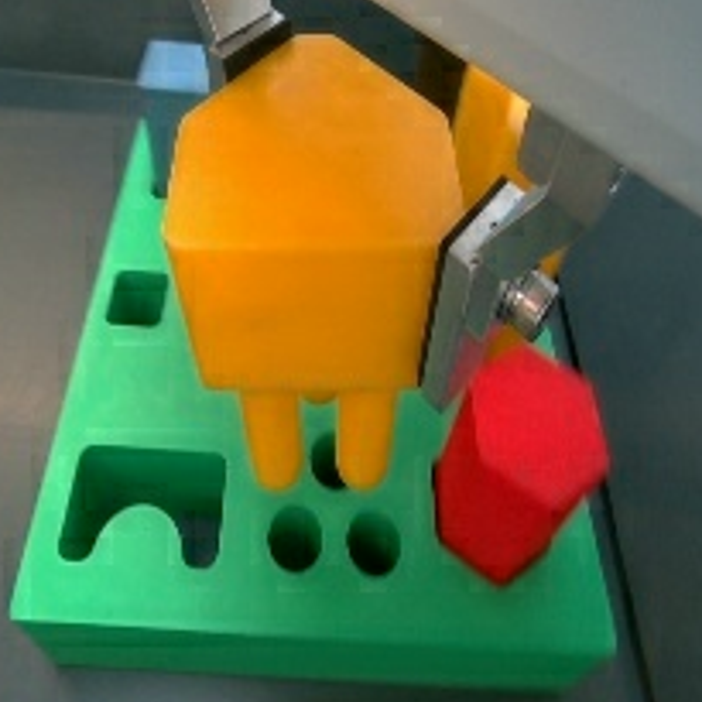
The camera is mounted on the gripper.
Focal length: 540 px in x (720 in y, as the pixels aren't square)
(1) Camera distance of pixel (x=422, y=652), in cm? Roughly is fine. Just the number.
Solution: 21
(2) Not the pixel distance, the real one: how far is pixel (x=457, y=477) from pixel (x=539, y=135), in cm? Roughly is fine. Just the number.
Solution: 13
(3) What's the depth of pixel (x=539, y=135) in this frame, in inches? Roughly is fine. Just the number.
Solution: 3
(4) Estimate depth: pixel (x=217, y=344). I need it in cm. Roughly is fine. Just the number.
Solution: 12
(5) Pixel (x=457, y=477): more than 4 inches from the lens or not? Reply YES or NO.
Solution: YES
